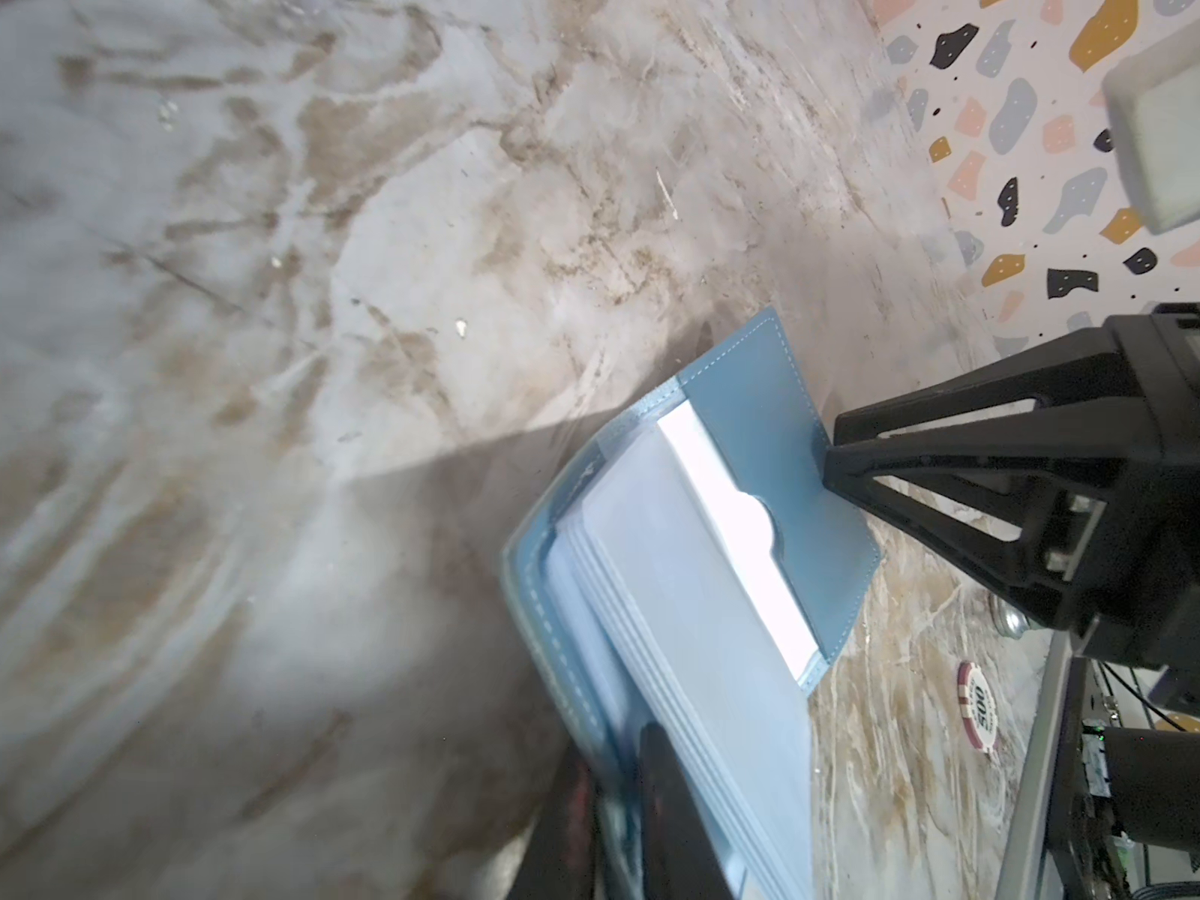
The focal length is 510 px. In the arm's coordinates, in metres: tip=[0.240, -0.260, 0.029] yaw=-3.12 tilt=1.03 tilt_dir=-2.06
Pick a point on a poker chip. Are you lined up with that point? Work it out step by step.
Poker chip: pixel (973, 691)
Going straight down, the gripper lands at: (556, 758)
Gap right in the picture ≈ 0.245 m
Gap up in the picture ≈ 0.011 m
Picture right, in the arm's axes = (cos(yaw), sin(yaw)) = (cos(-3.12), sin(-3.12)) = (-1.000, -0.022)
Picture up, in the arm's axes = (-sin(yaw), cos(yaw)) = (0.022, -1.000)
Move = gap right * picture right + gap up * picture up = 0.245 * (-1.000, -0.022) + 0.011 * (0.022, -1.000) = (-0.245, -0.016) m
Goal = tip + move = (0.240, -0.260) + (-0.245, -0.016) = (-0.005, -0.276) m
Length of the move = sqrt((-0.245)^2 + (-0.016)^2) = 0.246 m
Lined up (within 0.02 m)? 0.246 >= 0.02, so no
